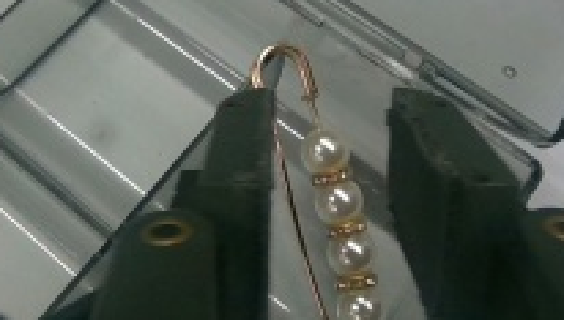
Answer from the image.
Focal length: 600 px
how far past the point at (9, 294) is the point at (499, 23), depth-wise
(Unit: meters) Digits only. 0.025
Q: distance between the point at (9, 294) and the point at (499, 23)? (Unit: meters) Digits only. 0.150
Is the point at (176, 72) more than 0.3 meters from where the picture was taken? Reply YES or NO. NO
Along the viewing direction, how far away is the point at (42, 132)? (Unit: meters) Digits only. 0.158
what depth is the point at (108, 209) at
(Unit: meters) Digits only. 0.153
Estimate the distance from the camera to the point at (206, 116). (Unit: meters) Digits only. 0.161
